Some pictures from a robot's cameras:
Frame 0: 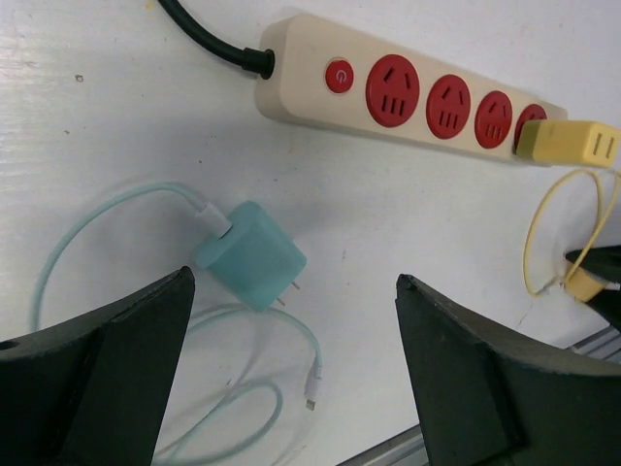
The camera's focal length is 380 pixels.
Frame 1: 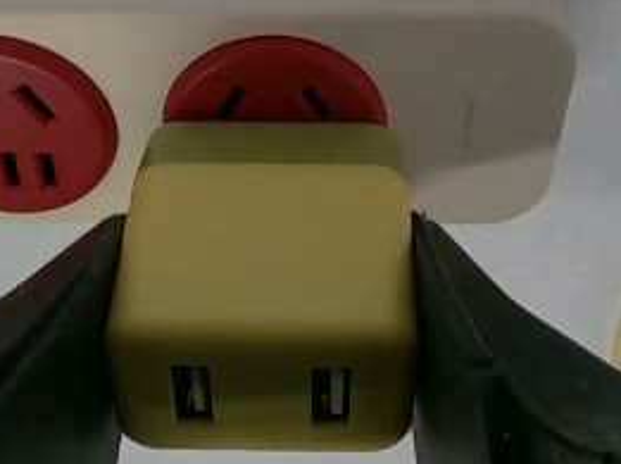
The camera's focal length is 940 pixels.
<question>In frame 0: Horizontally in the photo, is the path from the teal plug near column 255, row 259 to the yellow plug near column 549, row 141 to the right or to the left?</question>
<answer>Right.</answer>
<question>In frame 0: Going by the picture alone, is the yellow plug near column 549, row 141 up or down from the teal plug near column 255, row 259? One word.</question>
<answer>Up.</answer>
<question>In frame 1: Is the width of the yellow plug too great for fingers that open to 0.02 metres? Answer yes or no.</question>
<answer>Yes.</answer>
